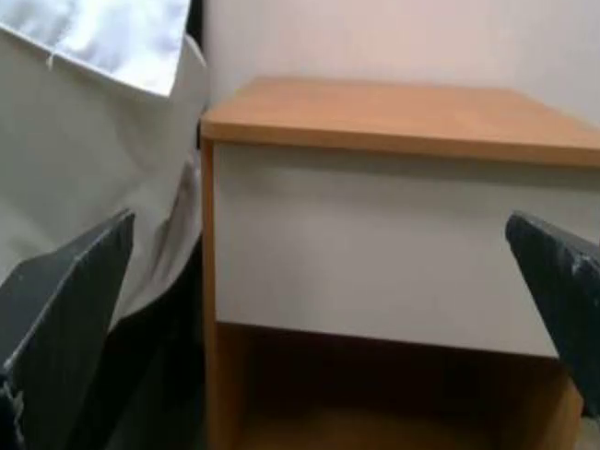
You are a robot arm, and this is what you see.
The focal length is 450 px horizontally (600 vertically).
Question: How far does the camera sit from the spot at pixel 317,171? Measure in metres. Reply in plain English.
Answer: Relative to the camera, the spot at pixel 317,171 sits at a depth of 0.422 metres.

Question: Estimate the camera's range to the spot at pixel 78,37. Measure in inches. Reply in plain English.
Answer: The spot at pixel 78,37 lies at roughly 6.2 inches from the camera.

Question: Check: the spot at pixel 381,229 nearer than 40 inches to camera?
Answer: yes

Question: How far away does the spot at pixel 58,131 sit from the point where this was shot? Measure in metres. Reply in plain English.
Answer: The spot at pixel 58,131 lies at roughly 0.211 metres from the camera.

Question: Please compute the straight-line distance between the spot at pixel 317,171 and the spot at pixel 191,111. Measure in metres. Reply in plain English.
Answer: The direct distance between the spot at pixel 317,171 and the spot at pixel 191,111 works out to 0.152 metres.

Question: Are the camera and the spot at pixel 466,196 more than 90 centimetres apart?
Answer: no

